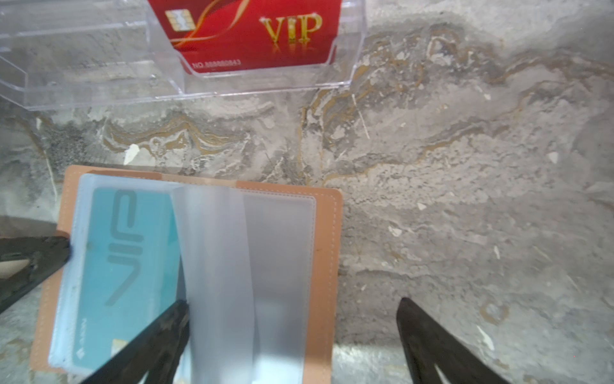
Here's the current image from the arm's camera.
Should a rope on the teal credit card at (129, 259) be pulled rightwards to centre it in the frame? yes
Would a person facing the camera see the red card at (253, 33) to the left of the teal credit card at (129, 259)? yes
